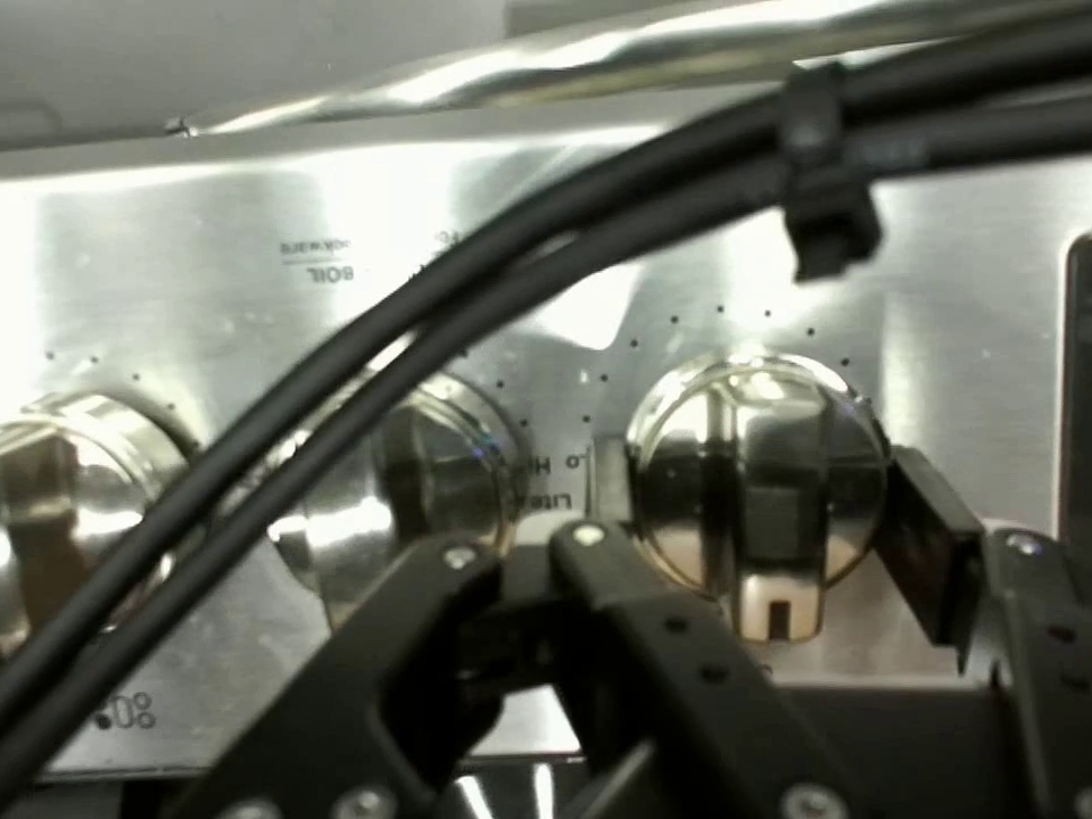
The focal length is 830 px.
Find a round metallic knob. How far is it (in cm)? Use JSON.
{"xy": [779, 488], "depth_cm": 14.2}
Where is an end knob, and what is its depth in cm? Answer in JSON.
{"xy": [41, 522], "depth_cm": 15.5}
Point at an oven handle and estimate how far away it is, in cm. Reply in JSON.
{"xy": [562, 68], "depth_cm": 25.3}
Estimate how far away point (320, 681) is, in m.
0.09
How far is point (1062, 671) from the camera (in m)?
0.09
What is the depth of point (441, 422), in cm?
15.6
